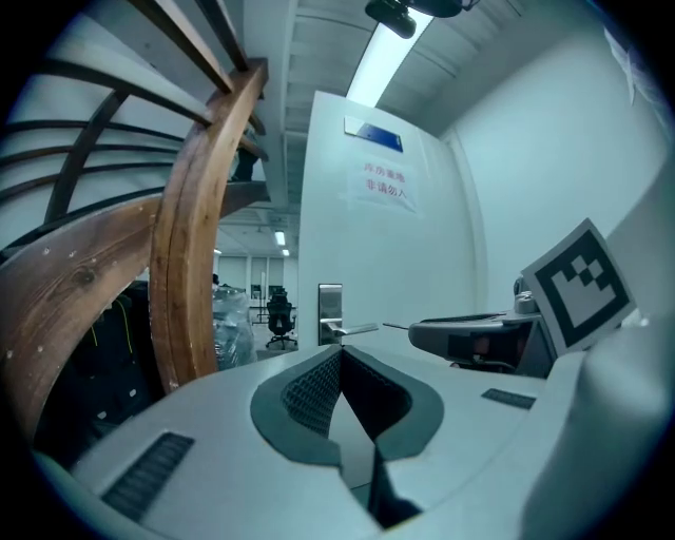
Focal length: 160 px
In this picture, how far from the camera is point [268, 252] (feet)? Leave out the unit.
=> 11.8
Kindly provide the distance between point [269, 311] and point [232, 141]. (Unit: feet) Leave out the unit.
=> 9.7
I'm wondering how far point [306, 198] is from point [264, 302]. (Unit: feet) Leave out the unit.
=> 12.4
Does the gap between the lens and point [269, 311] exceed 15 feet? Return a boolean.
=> False
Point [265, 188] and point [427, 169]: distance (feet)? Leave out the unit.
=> 5.9
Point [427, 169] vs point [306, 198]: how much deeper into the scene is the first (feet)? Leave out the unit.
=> 0.6
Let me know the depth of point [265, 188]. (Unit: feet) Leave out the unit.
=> 5.6
